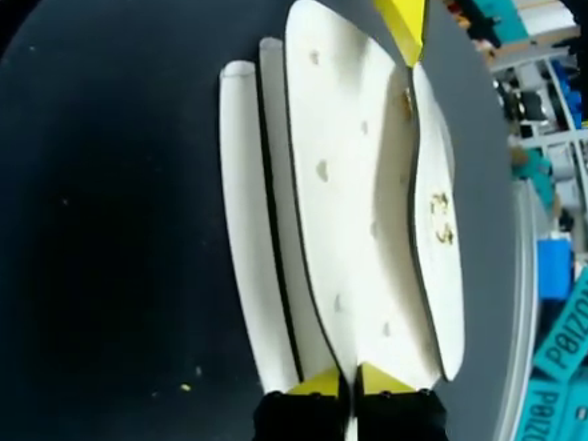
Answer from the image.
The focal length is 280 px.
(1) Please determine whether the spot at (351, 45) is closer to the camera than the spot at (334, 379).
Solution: Nope
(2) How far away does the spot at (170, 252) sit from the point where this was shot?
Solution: Approximately 11.4 centimetres
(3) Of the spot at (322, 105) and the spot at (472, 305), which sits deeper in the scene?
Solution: The spot at (472, 305)
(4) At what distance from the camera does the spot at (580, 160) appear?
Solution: Approximately 150.6 centimetres
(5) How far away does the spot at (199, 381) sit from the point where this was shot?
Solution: Approximately 10.9 centimetres
